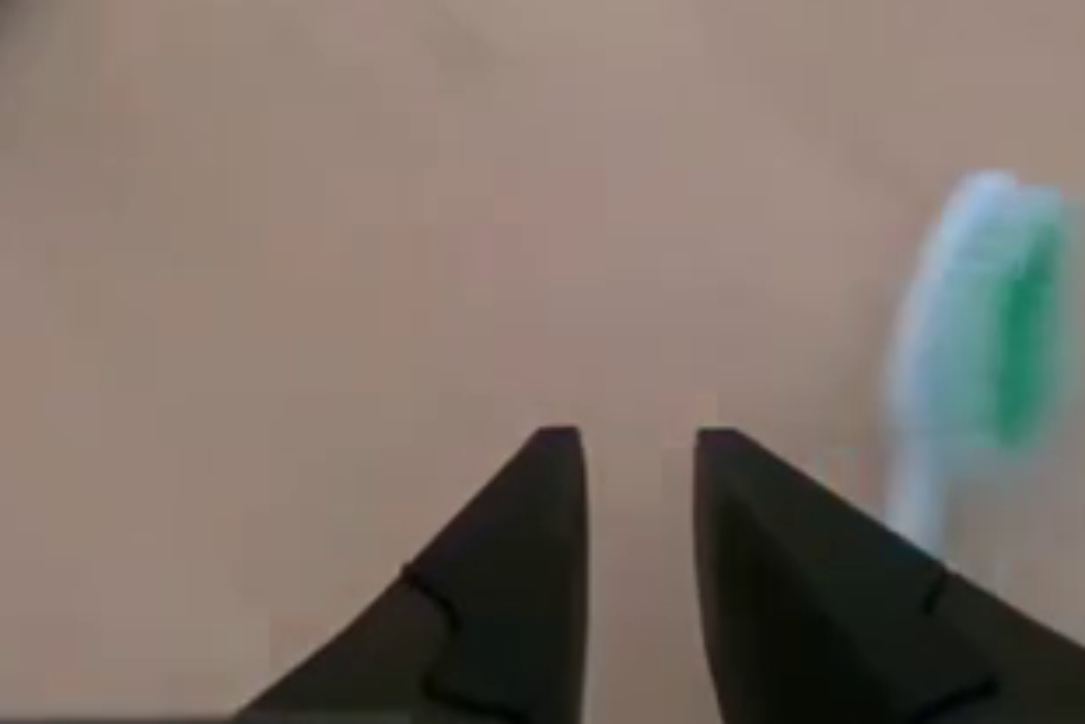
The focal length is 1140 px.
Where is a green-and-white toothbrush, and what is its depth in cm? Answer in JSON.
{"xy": [967, 348], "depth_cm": 13.6}
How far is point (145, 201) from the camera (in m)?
0.17
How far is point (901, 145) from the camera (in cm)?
14.3
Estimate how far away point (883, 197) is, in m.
0.14
